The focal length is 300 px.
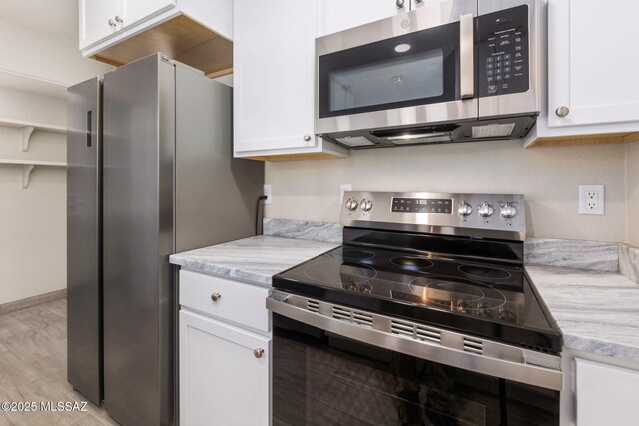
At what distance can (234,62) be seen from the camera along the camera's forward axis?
5.28 feet

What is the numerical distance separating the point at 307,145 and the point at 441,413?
3.66 ft

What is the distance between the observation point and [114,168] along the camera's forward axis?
1498 mm

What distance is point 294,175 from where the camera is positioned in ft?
6.13

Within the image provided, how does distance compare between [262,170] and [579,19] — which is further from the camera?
[262,170]

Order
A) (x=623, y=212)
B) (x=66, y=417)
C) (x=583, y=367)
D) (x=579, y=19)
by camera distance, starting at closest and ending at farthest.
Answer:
(x=583, y=367)
(x=579, y=19)
(x=623, y=212)
(x=66, y=417)

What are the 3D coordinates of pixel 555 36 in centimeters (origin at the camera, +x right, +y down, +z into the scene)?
(75, -56, 96)

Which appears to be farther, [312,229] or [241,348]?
[312,229]

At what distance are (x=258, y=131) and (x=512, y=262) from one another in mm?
1303

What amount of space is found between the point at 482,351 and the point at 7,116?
420 centimetres

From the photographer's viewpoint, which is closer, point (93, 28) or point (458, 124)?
point (458, 124)

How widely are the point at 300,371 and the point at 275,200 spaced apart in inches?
44.9

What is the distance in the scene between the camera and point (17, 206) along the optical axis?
2.99m

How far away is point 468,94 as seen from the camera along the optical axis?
3.36 feet

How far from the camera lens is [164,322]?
4.43ft

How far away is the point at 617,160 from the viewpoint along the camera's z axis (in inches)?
44.2

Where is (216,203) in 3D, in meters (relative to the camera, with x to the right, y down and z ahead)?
(-0.56, -0.05, 1.62)

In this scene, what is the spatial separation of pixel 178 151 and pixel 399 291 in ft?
3.81

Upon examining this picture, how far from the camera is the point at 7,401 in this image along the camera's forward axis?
1735mm

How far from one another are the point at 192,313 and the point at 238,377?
35 centimetres

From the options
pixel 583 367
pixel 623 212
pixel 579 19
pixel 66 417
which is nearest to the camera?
pixel 583 367

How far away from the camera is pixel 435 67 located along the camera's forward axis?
3.58 feet

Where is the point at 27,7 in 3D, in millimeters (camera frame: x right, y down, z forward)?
(-2389, -1682, 2445)
